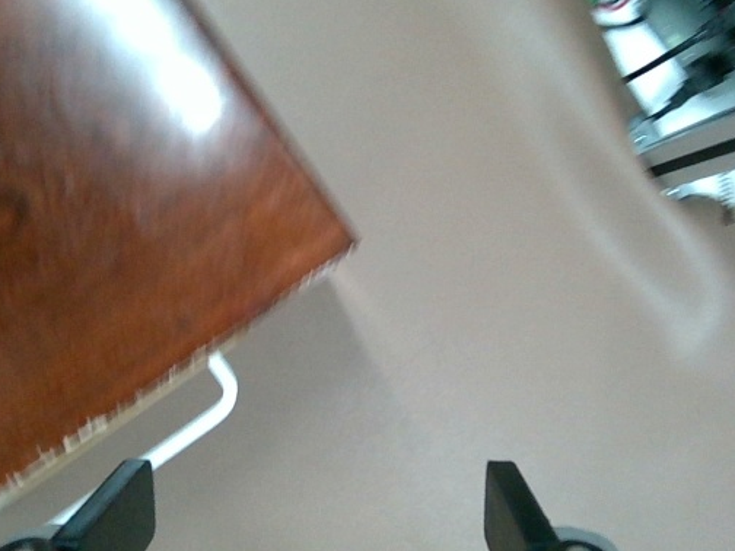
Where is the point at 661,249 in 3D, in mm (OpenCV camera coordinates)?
(274, -24, 531)

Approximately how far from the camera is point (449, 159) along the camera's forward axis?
50.1cm

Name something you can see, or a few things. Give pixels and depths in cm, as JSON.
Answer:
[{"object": "handle", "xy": [197, 426], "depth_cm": 45.4}]

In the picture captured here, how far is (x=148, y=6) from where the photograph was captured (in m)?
0.26

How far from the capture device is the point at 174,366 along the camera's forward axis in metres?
0.25

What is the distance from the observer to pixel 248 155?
0.26 metres

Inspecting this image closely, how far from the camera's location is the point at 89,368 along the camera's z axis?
24.5 centimetres

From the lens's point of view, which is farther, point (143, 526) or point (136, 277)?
point (136, 277)

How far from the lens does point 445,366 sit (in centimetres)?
49.2

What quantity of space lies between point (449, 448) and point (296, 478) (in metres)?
0.13

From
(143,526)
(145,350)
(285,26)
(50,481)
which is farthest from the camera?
(285,26)

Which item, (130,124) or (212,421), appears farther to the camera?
(212,421)

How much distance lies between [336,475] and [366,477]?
0.03m

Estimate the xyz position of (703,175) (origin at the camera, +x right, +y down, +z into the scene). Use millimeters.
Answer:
(285, -85, 483)

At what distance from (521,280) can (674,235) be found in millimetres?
159

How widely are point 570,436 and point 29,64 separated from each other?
486 millimetres

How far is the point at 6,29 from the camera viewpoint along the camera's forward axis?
24.6cm

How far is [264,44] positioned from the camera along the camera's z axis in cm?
47.9
